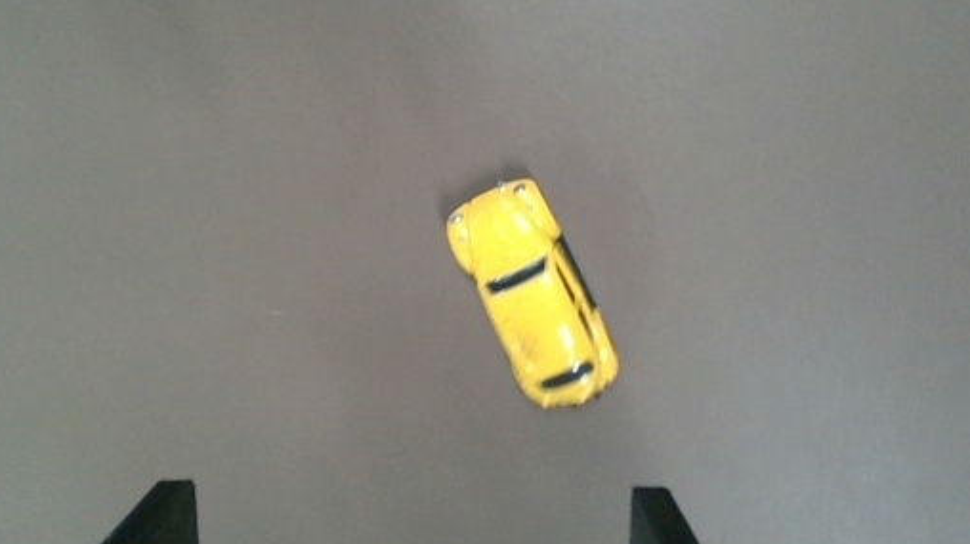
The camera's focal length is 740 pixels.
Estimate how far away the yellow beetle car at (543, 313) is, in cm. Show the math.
Real size ≈ 10.2 cm
Edges: (483, 194), (587, 400)
Apparent size = √((587 - 483)² + (400 - 194)²) = 231 px
Distance from the camera = focal length × real size / apparent size = 740 × 10.2 / 231 = 32.7 cm
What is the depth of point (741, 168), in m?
0.33
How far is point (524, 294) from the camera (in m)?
0.31
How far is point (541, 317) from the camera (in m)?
0.31
